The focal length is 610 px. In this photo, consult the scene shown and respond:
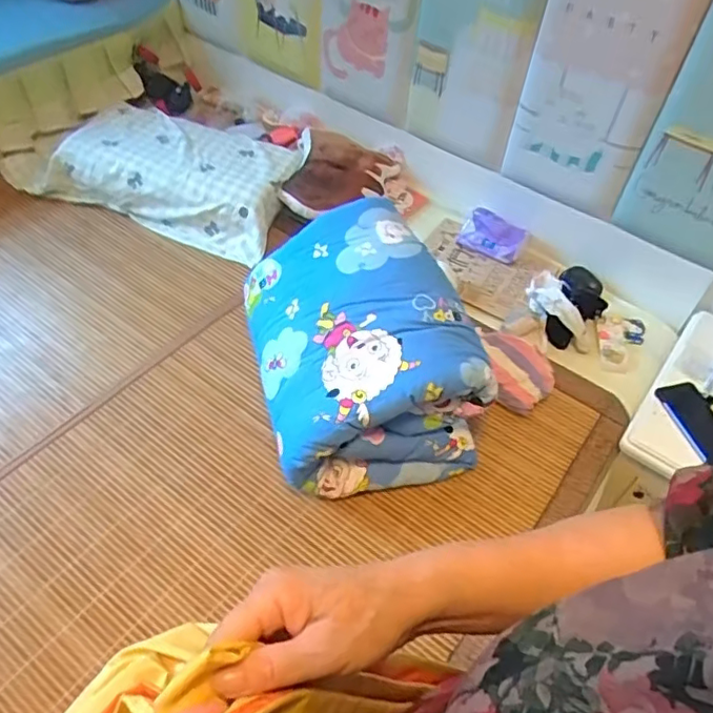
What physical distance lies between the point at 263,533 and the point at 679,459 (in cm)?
65.9

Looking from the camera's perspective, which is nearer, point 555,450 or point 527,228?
point 555,450

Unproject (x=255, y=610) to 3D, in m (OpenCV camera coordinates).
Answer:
(-0.053, 0.134, 0.323)

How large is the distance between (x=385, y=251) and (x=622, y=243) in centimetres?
55.8

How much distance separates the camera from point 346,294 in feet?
2.99

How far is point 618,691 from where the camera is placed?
231 millimetres

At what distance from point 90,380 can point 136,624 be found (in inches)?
17.53

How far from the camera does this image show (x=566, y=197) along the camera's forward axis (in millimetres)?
1235

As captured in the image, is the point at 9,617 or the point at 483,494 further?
the point at 483,494

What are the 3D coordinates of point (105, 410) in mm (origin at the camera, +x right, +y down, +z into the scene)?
(-428, 92, 1046)

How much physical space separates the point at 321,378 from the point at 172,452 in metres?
0.30

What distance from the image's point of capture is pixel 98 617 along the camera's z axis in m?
0.82

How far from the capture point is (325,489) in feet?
3.03

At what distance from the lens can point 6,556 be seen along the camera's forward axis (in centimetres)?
86.3

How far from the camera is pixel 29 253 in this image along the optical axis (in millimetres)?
1283

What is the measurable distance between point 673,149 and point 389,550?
82.2cm

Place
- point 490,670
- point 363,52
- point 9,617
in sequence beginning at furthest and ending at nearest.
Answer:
point 363,52 → point 9,617 → point 490,670

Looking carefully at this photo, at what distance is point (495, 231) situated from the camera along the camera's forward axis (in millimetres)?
1314

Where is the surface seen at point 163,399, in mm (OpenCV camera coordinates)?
(-337, 74, 1070)

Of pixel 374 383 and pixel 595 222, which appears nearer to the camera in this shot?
pixel 374 383

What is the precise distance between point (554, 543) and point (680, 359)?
86.6cm

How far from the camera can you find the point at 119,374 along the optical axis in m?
1.10

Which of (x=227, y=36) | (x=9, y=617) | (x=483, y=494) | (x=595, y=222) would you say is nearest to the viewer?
(x=9, y=617)
